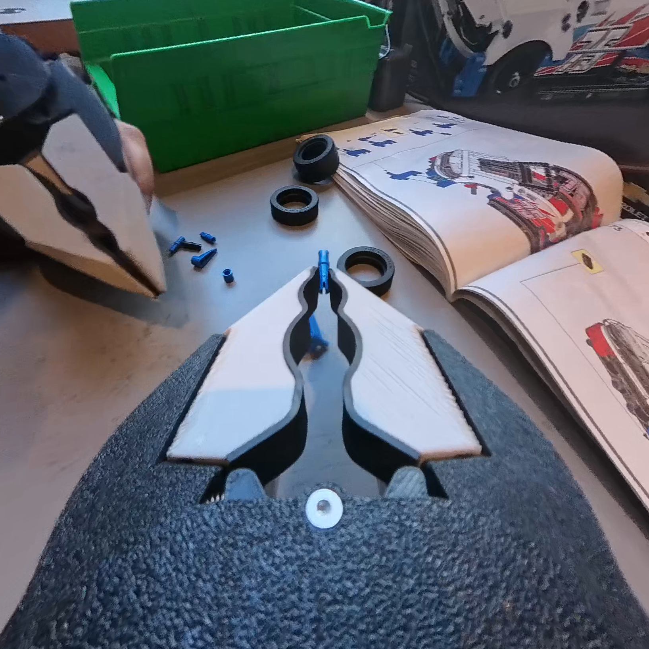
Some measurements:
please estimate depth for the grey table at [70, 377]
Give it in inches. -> 7.8 inches
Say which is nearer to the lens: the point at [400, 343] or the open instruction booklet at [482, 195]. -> the point at [400, 343]
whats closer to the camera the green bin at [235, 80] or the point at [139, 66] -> the point at [139, 66]
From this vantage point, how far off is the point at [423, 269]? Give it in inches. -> 9.8 inches
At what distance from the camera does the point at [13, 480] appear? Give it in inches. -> 6.6 inches
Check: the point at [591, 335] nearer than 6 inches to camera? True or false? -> false
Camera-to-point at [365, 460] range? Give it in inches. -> 3.0 inches
